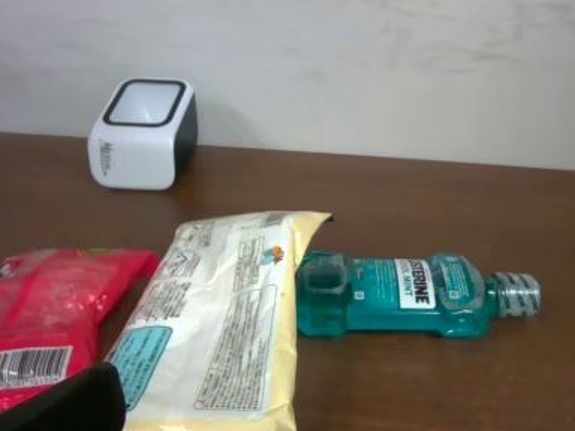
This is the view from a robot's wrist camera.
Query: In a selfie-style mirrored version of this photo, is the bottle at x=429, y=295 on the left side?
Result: yes
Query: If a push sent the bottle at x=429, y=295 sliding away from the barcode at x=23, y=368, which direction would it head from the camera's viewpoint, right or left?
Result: right
